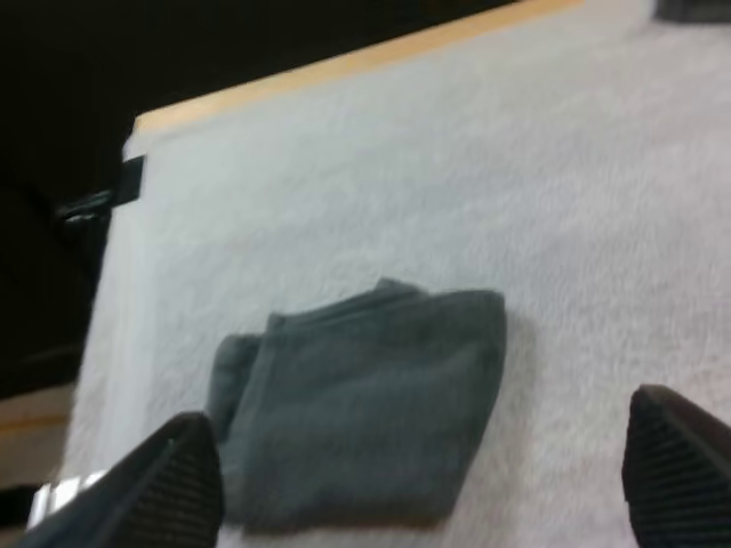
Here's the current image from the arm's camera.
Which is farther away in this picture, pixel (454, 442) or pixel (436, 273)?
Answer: pixel (436, 273)
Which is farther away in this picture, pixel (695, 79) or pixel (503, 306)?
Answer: pixel (695, 79)
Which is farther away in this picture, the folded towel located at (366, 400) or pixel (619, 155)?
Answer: pixel (619, 155)
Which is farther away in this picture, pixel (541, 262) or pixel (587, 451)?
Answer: pixel (541, 262)
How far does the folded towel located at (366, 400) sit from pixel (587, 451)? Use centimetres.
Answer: 12.8
